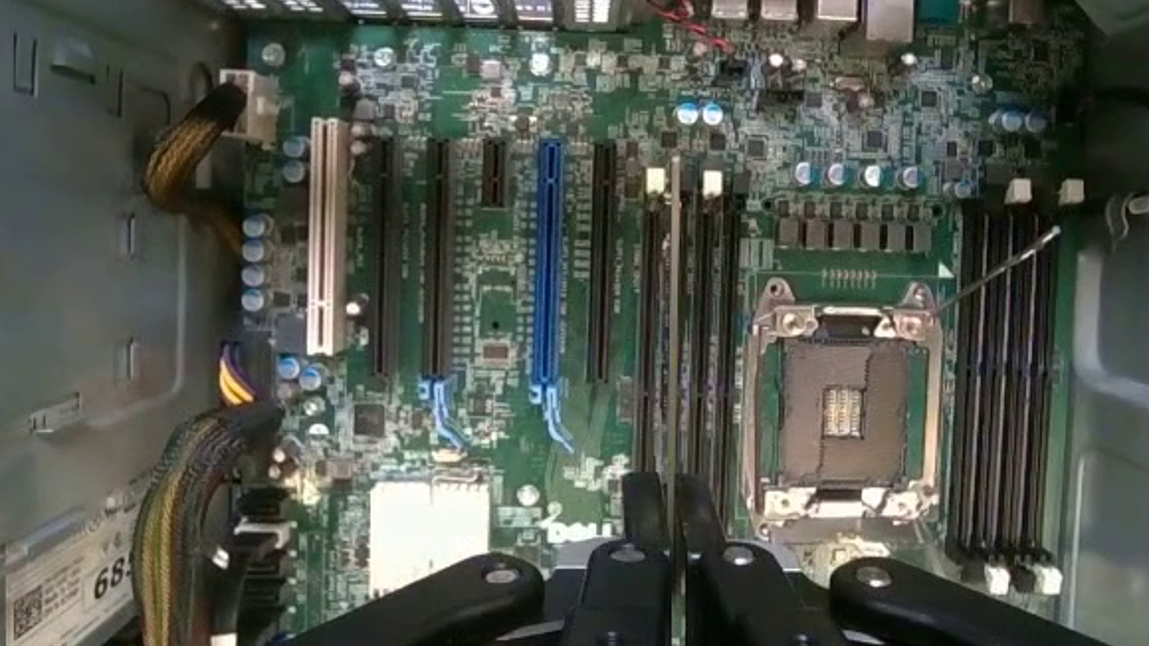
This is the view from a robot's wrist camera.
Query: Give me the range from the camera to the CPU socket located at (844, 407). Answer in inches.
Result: In this image, the depth of the CPU socket located at (844, 407) is roughly 11.9 inches.
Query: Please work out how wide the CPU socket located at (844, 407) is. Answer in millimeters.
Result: To grasp the CPU socket located at (844, 407), the gripper must open about 77 millimeters.
